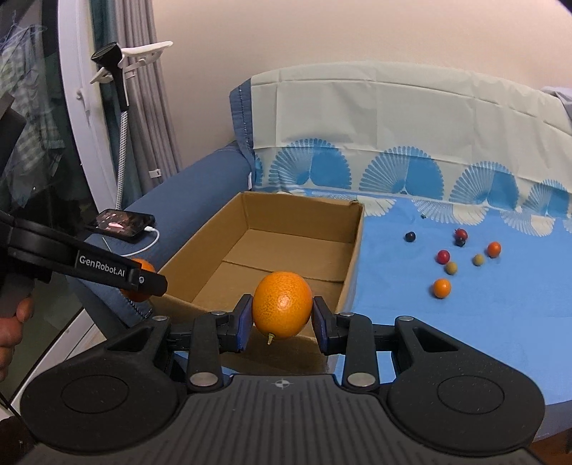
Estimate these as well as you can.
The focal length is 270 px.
Relative to the camera, the spot at (469, 190) sits at a depth of sixty-nine centimetres.
The picture puts the spot at (217, 47) at a depth of eighty-six centimetres.
The spot at (197, 276) has a depth from the camera of forty-nine centimetres.
In camera coordinates, the spot at (69, 146) has a depth of ninety-one centimetres.
From the lens, the spot at (451, 346) is about seven centimetres away.
